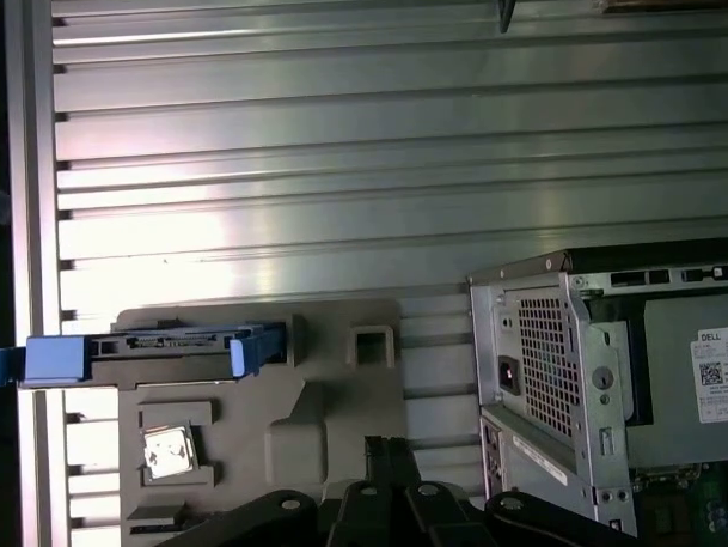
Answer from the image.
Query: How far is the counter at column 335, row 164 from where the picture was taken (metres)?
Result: Approx. 0.380 metres.
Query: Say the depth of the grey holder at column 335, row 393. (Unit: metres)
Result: Approx. 0.362 metres.
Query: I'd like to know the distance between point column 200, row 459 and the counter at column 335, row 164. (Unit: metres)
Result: Approx. 0.251 metres.
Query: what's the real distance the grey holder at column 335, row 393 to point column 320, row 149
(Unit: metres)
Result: Approx. 0.193 metres.
